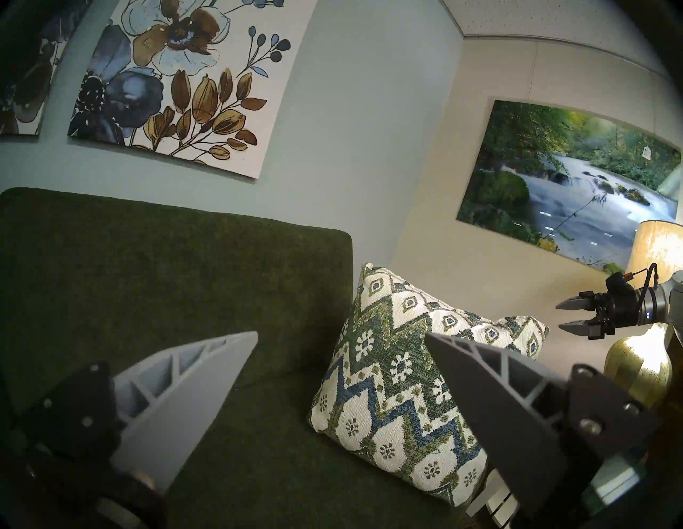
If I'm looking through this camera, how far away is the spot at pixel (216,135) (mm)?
Approx. 779 millimeters.
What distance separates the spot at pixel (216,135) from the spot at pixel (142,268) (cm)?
Approx. 53.3 centimeters.
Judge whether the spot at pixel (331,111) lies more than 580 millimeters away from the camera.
Yep.
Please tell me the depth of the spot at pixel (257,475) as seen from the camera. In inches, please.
Approx. 16.6 inches.
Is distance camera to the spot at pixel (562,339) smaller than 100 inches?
Yep.
